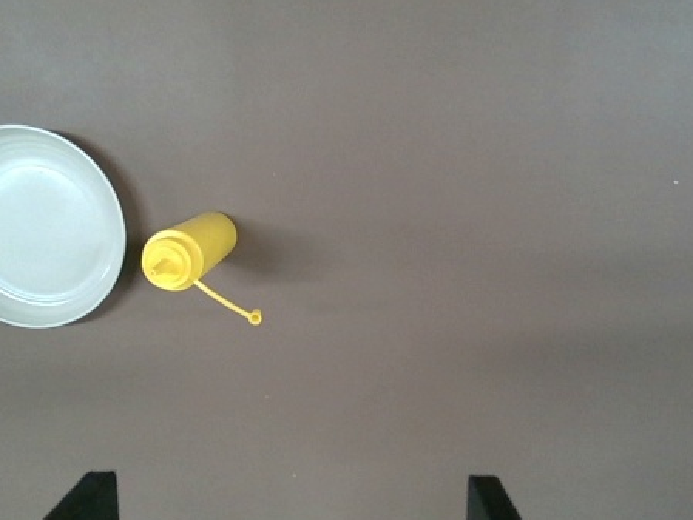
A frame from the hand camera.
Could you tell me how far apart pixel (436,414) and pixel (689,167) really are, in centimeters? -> About 34.3 cm.
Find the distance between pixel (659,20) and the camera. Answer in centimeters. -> About 53.9 cm.
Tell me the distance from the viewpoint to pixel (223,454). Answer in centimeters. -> About 64.0 cm.
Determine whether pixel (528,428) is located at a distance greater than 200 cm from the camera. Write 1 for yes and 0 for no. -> 0
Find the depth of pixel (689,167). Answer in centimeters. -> About 56.5 cm.
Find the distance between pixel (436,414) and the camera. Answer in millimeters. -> About 623 mm.
